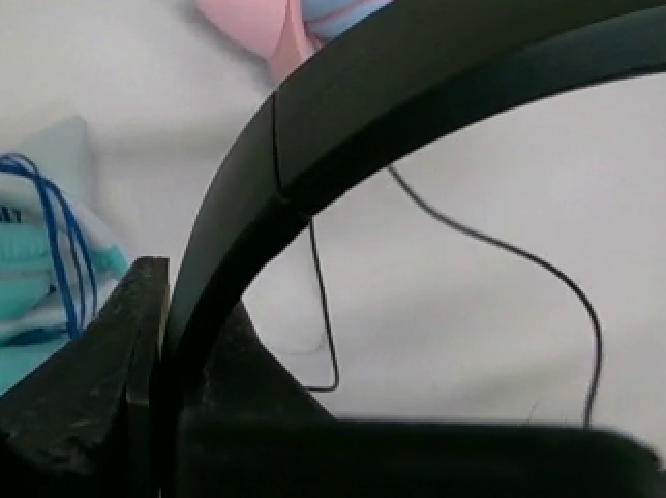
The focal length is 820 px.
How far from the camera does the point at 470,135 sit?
54.1 cm

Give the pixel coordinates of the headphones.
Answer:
(489, 34)

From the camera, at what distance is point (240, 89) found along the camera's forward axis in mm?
440

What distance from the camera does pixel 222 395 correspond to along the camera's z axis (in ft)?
0.286

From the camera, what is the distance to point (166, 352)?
0.335 ft

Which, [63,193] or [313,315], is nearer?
[63,193]

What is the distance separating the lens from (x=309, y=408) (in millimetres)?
85

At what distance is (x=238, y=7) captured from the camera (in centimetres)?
38.4

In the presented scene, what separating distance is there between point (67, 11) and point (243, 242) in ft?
1.115

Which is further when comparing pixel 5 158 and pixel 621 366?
pixel 621 366

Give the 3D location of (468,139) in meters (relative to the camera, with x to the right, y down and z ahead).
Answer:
(0.086, -0.072, 0.540)

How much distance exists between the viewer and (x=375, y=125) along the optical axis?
7.7 centimetres

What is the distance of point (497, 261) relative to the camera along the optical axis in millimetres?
557

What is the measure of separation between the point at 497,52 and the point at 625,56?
1.1 centimetres

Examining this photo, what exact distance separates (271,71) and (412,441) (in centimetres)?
39.4

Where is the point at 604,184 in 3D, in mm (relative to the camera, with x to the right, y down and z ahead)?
(195, -48, 620)

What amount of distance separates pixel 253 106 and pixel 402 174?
0.111m

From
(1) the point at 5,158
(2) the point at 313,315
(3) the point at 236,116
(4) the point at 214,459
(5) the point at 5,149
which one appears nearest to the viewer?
(4) the point at 214,459

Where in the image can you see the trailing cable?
(530, 257)
